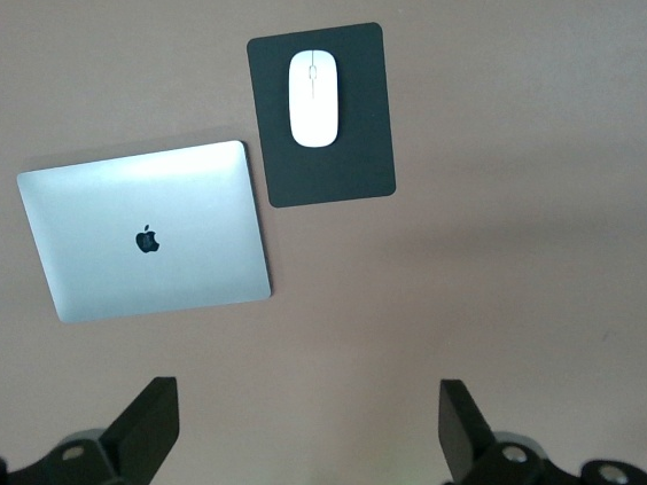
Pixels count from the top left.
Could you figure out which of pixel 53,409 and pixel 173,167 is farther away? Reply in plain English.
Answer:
Of pixel 53,409 and pixel 173,167, the more remote from the camera is pixel 53,409.
